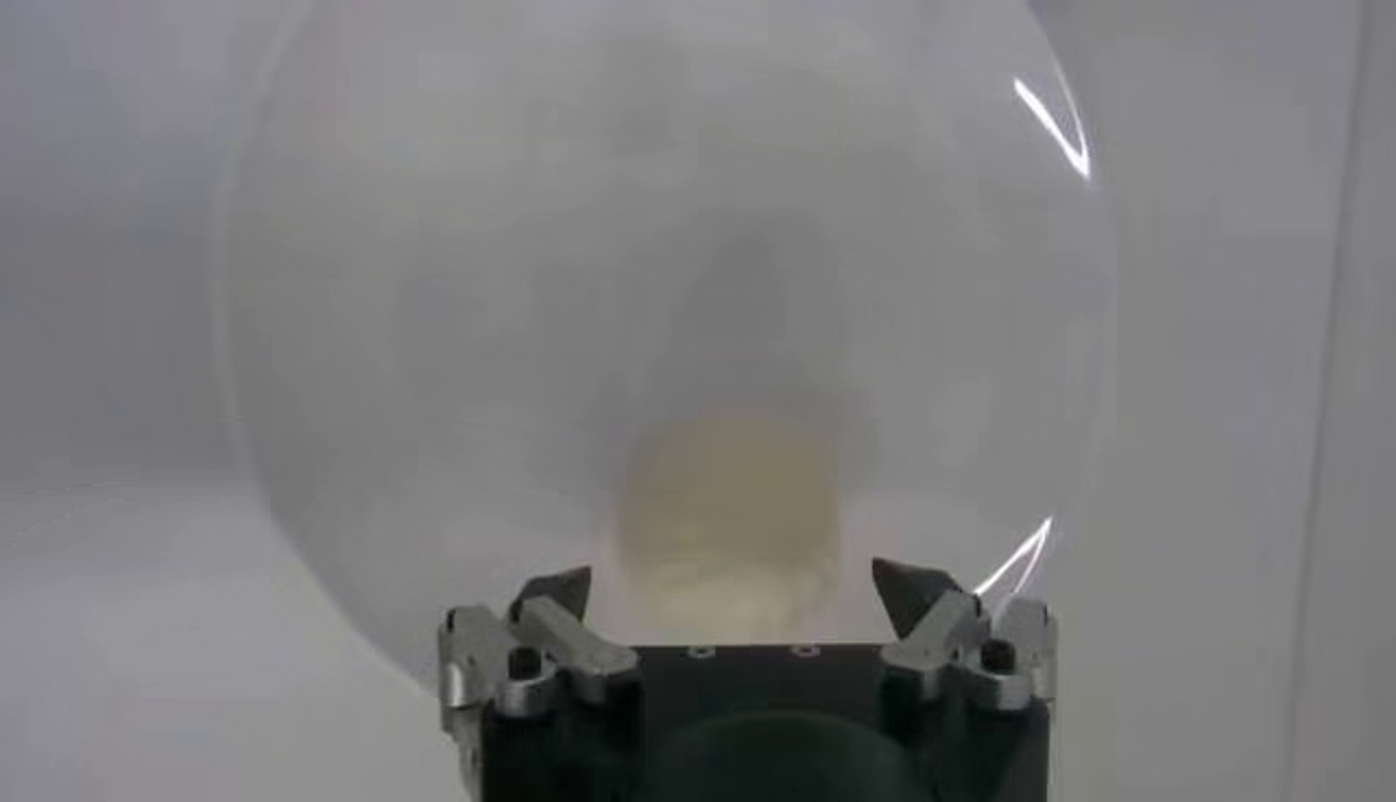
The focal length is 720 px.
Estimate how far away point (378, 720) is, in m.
0.24
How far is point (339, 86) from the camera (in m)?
0.21
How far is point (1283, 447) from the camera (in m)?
0.35
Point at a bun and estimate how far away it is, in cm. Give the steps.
Pixel: (731, 508)
Endpoints: (617, 534), (835, 523)
Size in pixels = √((835 - 617)² + (534 - 523)²) = 218 px
Actual size ≈ 8.5 cm
Depth = focal length · actual size / size in pixels = 720 · 8.5 / 218 = 28.1 cm
